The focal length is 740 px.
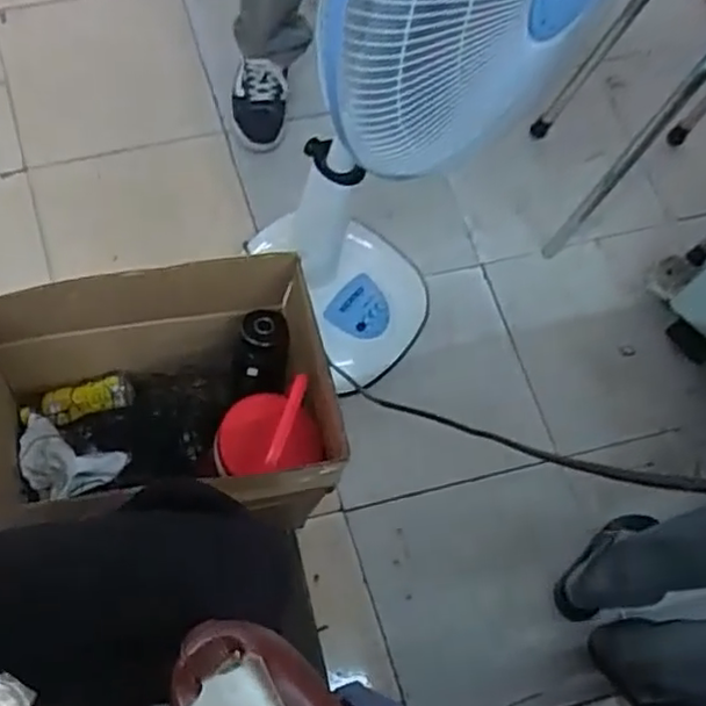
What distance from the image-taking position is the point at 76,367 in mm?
1129

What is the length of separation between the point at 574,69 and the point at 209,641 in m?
1.501

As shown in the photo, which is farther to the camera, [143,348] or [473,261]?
[473,261]

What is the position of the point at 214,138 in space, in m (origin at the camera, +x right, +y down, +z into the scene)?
(-0.293, -0.420, 1.542)

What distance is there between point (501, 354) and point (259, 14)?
79.2 cm

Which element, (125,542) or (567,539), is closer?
(125,542)

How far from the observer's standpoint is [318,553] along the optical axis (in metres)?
1.223

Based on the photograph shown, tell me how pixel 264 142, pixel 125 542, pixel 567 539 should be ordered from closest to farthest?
pixel 125 542 → pixel 567 539 → pixel 264 142

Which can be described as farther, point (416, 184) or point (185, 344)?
point (416, 184)

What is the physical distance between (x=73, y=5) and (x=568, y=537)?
144.2 centimetres

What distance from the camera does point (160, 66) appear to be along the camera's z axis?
1588 millimetres

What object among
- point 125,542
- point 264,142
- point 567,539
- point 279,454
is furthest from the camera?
point 264,142

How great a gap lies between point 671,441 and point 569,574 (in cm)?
35.0

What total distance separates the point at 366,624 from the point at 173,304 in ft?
2.000

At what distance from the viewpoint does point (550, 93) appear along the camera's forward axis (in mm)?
1597

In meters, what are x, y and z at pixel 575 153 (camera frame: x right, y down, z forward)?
(0.425, -0.385, 1.711)

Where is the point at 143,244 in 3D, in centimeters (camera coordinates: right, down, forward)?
(-41.7, -20.7, 143.7)

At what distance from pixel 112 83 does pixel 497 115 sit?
991 mm

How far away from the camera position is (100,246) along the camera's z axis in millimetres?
1417

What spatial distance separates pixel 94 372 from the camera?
1152mm

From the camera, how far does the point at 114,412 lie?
1166 mm

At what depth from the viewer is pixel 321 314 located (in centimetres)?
132.7

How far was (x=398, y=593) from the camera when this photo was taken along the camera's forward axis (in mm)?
1224
